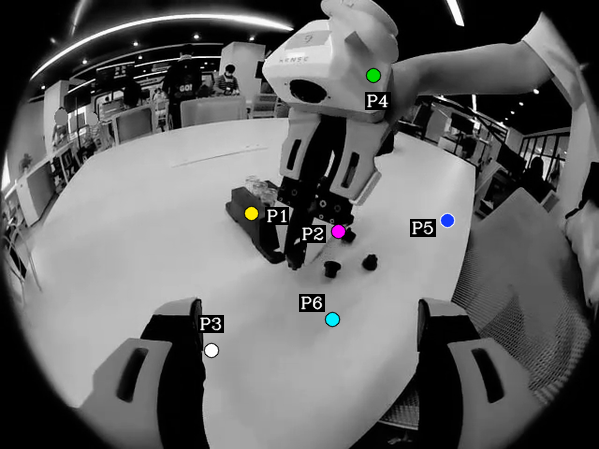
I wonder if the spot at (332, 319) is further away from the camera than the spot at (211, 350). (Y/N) Y.
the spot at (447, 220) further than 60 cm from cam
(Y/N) N.
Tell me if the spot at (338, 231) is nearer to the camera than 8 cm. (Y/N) N.
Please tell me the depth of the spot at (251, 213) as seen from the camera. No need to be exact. Approximately 23 cm.
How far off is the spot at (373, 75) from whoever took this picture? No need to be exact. Approximately 9 cm.
